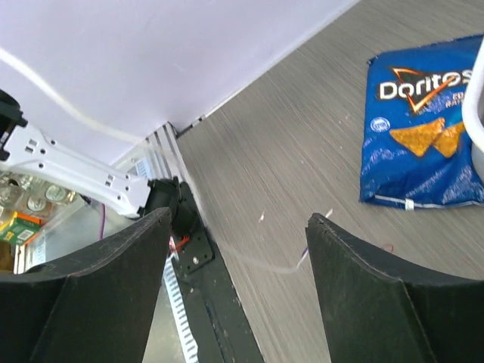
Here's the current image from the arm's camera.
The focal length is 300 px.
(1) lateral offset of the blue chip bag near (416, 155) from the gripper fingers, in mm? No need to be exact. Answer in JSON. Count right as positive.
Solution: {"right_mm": 253}
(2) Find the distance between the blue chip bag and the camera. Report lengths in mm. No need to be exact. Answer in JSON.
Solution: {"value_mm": 427}
